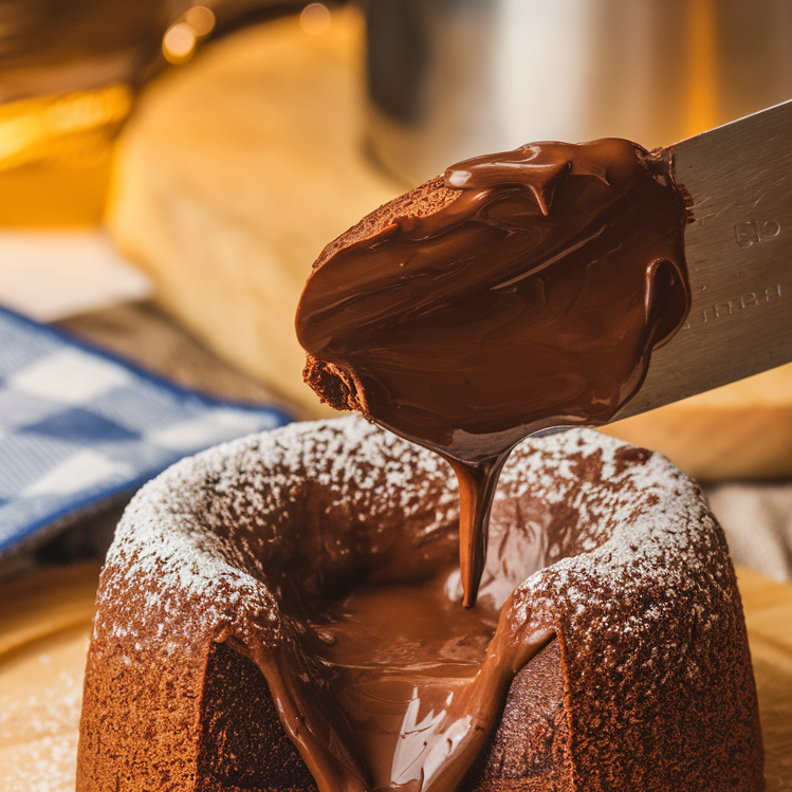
Operator: Distance, the spatula blade at column 761, row 254 to the chocolate lava cake at column 570, row 716? Spell it out.
Robot: Six centimetres
Operator: What depth would a depth sensor at the camera report for the chocolate lava cake? Spell it out.
Robot: Twenty-five centimetres
